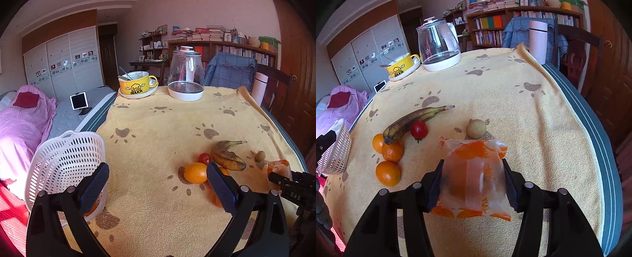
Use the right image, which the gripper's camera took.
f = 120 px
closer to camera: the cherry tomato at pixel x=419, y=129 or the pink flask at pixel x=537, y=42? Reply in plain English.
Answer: Between the cherry tomato at pixel x=419, y=129 and the pink flask at pixel x=537, y=42, the lens is nearest to the cherry tomato.
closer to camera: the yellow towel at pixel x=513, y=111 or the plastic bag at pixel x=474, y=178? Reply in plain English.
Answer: Between the yellow towel at pixel x=513, y=111 and the plastic bag at pixel x=474, y=178, the lens is nearest to the plastic bag.
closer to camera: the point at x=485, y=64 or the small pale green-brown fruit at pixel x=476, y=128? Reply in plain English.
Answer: Between the point at x=485, y=64 and the small pale green-brown fruit at pixel x=476, y=128, the lens is nearest to the small pale green-brown fruit at pixel x=476, y=128.
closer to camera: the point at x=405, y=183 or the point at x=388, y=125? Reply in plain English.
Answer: Between the point at x=405, y=183 and the point at x=388, y=125, the lens is nearest to the point at x=405, y=183.
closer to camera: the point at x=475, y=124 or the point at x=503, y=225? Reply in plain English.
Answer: Between the point at x=475, y=124 and the point at x=503, y=225, the lens is nearest to the point at x=503, y=225.
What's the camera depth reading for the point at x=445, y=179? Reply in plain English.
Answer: The estimated depth of the point at x=445, y=179 from the camera is 9.5 centimetres.
